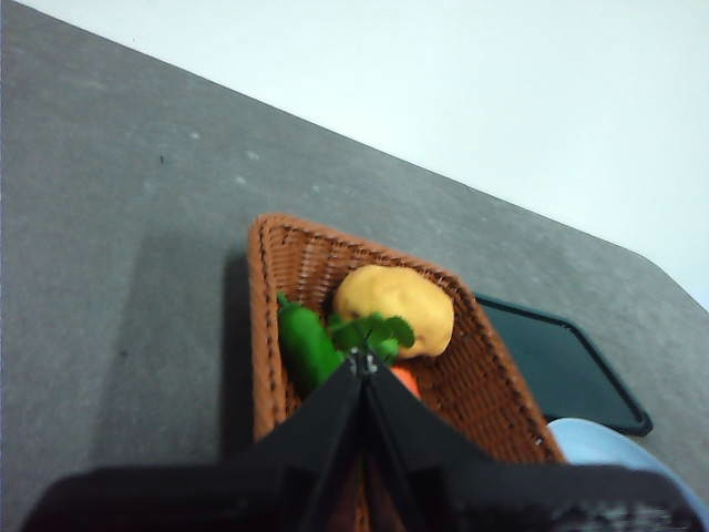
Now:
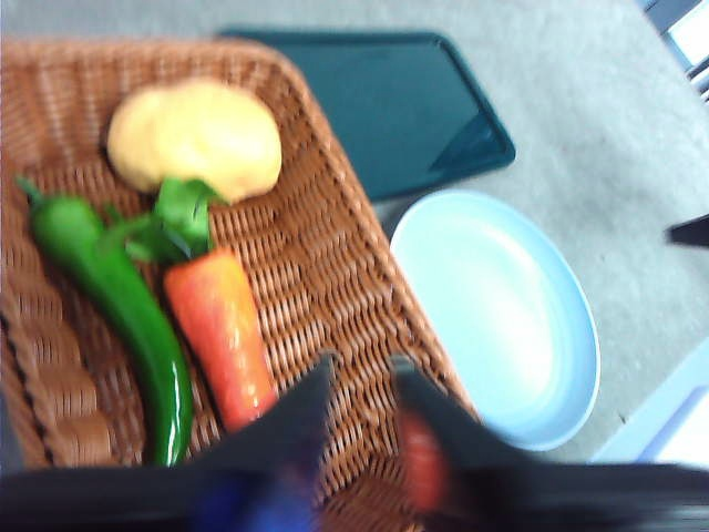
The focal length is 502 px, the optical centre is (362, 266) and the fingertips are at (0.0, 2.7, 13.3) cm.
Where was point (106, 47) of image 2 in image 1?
[353, 236]
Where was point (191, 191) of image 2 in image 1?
[390, 324]
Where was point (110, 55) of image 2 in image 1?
[354, 241]
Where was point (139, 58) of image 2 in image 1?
[370, 248]
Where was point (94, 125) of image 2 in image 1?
[326, 284]
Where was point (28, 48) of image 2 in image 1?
[311, 223]
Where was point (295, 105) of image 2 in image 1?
[464, 306]
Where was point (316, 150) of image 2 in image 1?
[479, 335]
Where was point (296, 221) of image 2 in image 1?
[454, 391]
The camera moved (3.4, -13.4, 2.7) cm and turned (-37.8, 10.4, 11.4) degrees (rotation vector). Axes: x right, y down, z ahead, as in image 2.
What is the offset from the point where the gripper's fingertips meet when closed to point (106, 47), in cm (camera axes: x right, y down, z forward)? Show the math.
In image 1: (353, 236)
Lens distortion: small
Without the rotation = (353, 236) rotated by (37.8, -10.4, -11.4) degrees = (189, -163)
Disparity in y = -163 - 47 = -210 px
Pixels from centre = -163 - 266 = -429 px
Depth = (focal length · move down - pixels from centre · move ahead) / disparity = (502 · (-13.4) - (-429) · 2.7) / (-210) = (-6726.8 - (-1158.3)) / (-210) = -5568.5 / (-210) = 26.5 cm
Right of the camera = (x - centre x) · depth / focal length = (106 - 362) · 26.5 / 502 = -13.5 cm
Down from the camera = (y - centre y) · depth / focal length = (47 - 266) · 26.5 / 502 = -11.6 cm
Offset = (right, down, depth) - fingertips = (-13.5, -11.6, 26.5) - (0.0, 2.7, 13.3) = (-13.5, -14.3, 13.2) cm
Is that point where the fingertips would close? no
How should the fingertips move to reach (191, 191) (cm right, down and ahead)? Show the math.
In image 1: (390, 324)
Lens distortion: small
Without the rotation = (390, 324) rotated by (37.8, -10.4, -11.4) degrees = (267, -35)
Disparity in y = -35 - 191 = -226 px
Pixels from centre = -35 - 266 = -301 px
Depth = (focal length · move down - pixels from centre · move ahead) / disparity = (502 · (-13.4) - (-301) · 2.7) / (-226) = (-6726.8 - (-812.7)) / (-226) = -5914.1 / (-226) = 26.2 cm
Right of the camera = (x - centre x) · depth / focal length = (191 - 362) · 26.2 / 502 = -8.9 cm
Down from the camera = (y - centre y) · depth / focal length = (191 - 266) · 26.2 / 502 = -3.9 cm
Offset = (right, down, depth) - fingertips = (-8.9, -3.9, 26.2) - (0.0, 2.7, 13.3) = (-8.9, -6.6, 12.9) cm
Is that point where the fingertips would close? no
